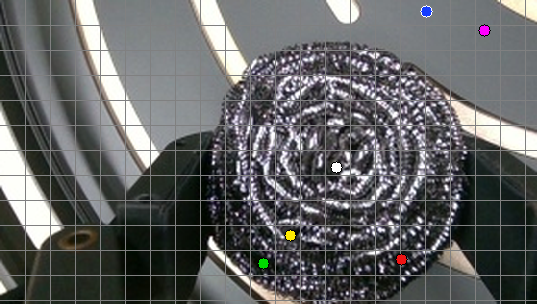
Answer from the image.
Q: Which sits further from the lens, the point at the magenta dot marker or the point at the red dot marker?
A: the point at the magenta dot marker
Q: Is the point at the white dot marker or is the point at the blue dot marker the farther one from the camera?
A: the point at the blue dot marker
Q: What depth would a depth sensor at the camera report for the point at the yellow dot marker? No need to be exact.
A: 3 inches
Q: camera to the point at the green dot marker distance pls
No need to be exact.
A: 3 inches
